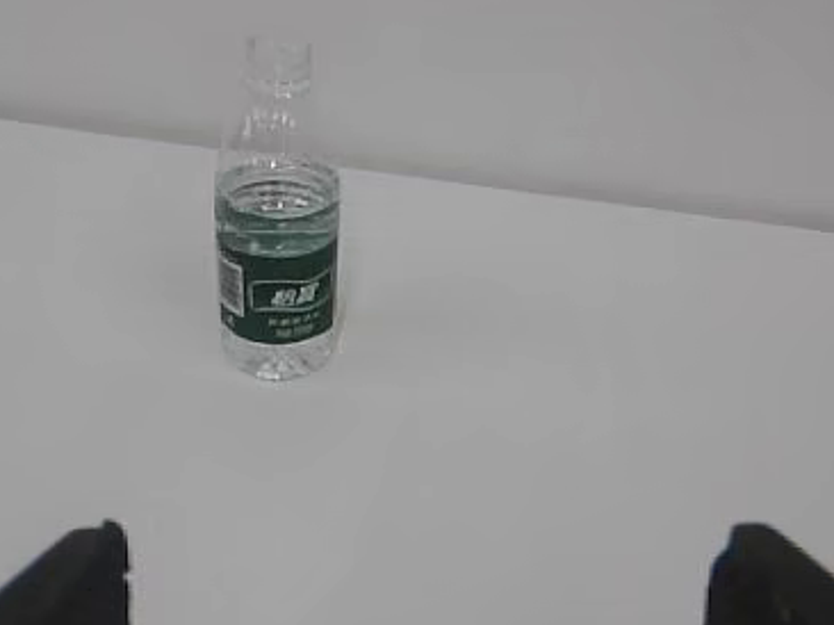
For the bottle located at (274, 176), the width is 0.057 m.
